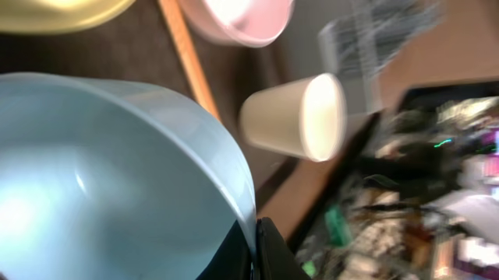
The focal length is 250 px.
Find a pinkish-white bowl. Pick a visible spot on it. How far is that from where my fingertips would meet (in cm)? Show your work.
Where the fingertips would meet: at (248, 230), depth ≈ 9.5 cm
Pinkish-white bowl: at (246, 22), depth ≈ 24.9 cm
Forward = object depth − fingertip depth = 24.9 − 9.5 = 15.4 cm
Right of the fingertips ≈ -0.4 cm
Down from the fingertips ≈ -15.0 cm
Straight-line distance = √(forward² + right² + down²) = √(15.4² + (-0.4)² + (-15.0)²) = 21.5 cm
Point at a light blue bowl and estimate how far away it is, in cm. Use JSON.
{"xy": [127, 193], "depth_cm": 14.5}
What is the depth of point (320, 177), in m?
0.397
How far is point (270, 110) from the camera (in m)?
0.237
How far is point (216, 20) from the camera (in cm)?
18.8
